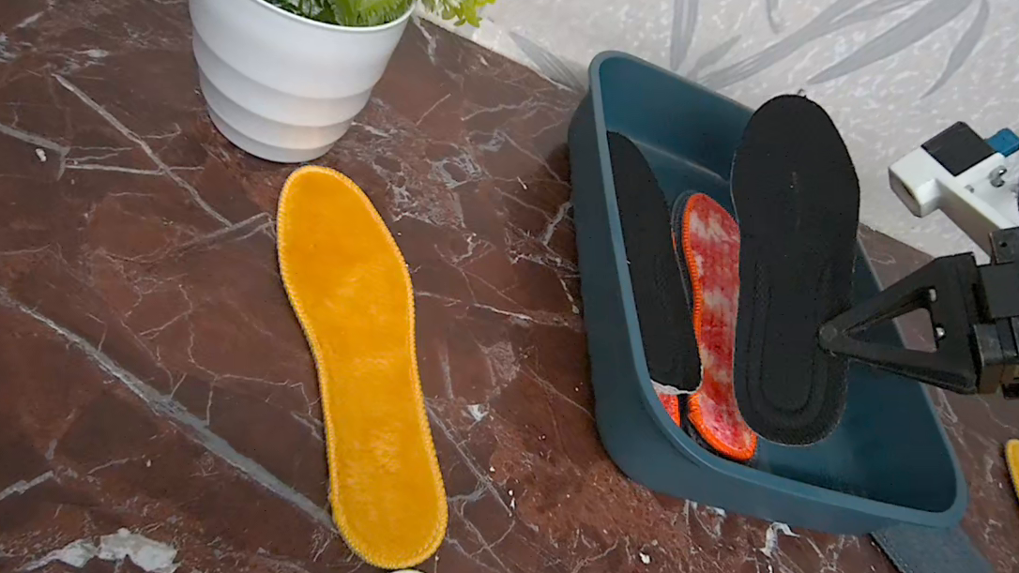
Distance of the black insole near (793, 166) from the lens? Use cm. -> roughly 41.4cm
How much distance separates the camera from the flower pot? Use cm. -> roughly 34.1cm
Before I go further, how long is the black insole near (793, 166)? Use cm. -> roughly 21.1cm
